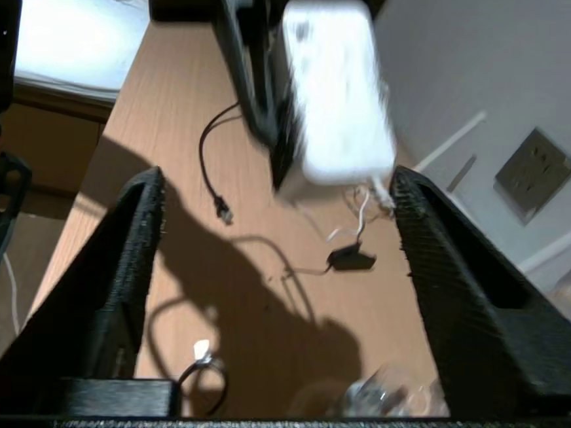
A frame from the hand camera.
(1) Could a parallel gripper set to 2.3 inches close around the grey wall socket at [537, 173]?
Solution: no
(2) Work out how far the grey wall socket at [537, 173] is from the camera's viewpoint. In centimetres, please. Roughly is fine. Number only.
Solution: 60
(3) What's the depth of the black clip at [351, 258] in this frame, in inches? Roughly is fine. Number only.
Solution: 22
